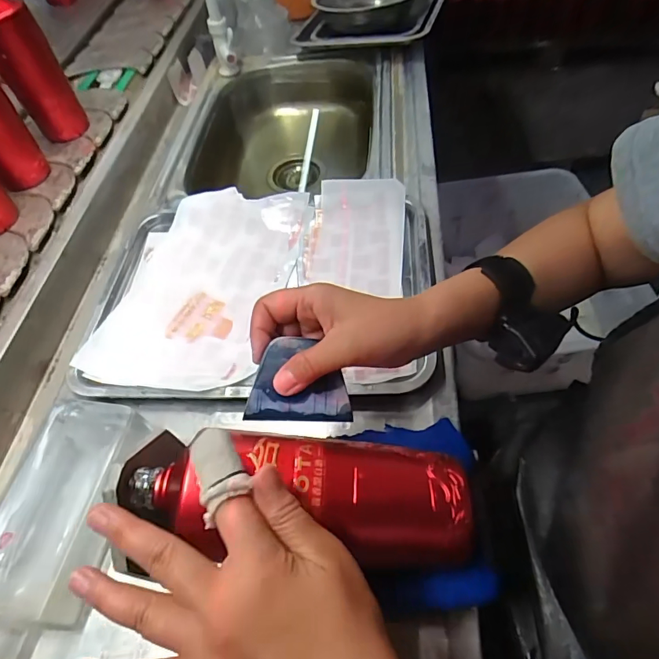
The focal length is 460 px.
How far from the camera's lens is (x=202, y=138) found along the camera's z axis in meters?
0.792

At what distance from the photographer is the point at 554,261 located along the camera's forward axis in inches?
15.25

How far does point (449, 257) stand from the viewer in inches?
55.83

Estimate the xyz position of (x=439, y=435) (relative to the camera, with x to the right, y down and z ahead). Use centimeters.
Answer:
(9.0, 8.7, 37.4)

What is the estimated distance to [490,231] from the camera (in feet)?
4.477

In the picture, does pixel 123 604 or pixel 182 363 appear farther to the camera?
pixel 182 363

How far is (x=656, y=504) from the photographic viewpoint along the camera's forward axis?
234 mm

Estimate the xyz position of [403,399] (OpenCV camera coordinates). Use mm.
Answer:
(71, 67, 436)

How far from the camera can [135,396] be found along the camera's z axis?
465mm

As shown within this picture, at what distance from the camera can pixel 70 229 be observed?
0.584m

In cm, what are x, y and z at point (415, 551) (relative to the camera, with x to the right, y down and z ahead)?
(5.5, 14.2, 29.2)

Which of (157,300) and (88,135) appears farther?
(88,135)

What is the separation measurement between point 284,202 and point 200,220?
117mm

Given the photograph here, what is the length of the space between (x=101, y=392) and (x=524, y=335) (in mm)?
406

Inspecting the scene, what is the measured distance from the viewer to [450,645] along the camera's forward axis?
1.060 ft

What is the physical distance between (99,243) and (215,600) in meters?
0.577

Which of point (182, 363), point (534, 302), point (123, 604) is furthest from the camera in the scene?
point (182, 363)

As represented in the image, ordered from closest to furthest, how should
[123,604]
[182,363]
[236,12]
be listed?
[123,604] < [182,363] < [236,12]

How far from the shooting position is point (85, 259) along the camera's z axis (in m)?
0.623

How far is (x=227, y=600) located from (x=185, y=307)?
1.221 feet

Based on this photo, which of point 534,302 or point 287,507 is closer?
point 287,507

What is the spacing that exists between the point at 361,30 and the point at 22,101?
0.595m

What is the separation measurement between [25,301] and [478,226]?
1.167 metres
